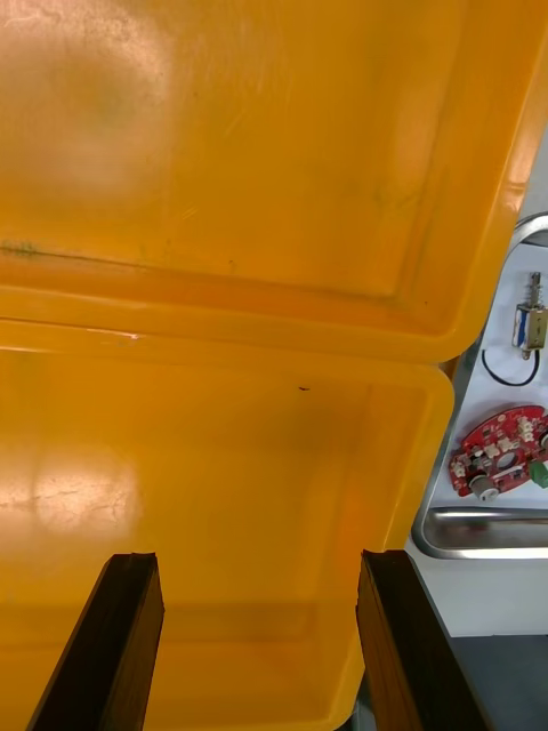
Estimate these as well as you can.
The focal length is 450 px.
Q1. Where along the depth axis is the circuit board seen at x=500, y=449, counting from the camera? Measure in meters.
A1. 0.331

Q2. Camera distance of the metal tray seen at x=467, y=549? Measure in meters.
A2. 0.348

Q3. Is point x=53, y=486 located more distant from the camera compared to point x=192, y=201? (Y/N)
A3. Y

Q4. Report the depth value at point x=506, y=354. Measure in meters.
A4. 0.319

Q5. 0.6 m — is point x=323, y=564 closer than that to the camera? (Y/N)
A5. Y

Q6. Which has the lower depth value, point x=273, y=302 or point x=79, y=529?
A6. point x=273, y=302

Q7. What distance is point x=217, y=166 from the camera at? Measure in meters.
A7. 0.250

